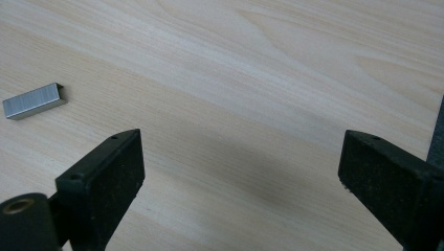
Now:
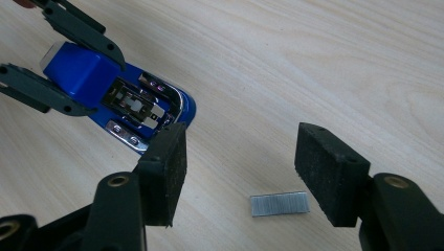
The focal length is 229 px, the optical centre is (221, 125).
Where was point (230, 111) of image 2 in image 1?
out of view
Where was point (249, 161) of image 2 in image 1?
[12, 73]
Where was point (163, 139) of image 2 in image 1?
on the gripper
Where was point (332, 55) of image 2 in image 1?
out of view
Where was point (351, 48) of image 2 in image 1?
out of view
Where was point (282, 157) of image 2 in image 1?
[43, 61]
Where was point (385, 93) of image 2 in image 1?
out of view
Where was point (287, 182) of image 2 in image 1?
[49, 82]
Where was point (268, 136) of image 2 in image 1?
[29, 45]
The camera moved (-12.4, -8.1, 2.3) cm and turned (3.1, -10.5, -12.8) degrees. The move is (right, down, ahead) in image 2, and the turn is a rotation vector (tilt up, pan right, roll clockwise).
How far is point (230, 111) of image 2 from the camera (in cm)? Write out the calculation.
Same point in image 1: out of view, so can't triangulate
Depth ≈ 17.3 cm
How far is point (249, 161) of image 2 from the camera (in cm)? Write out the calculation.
Same point in image 1: (12, 73)
Lens distortion: small
Without the rotation = (12, 73) rotated by (-3.1, 10.5, 12.8) degrees = (93, 57)
Shift in x = 93 − 249 = -156 px
Pixels from centre = 93 − 221 = -128 px
Depth = (focal length × move right − pixels from centre × move ahead) / shift = (229 × (-12.4) − (-128) × 2.3) / (-156) = (-2839.6 − (-294.4)) / (-156) = -2545.2 / (-156) = 16.3 cm
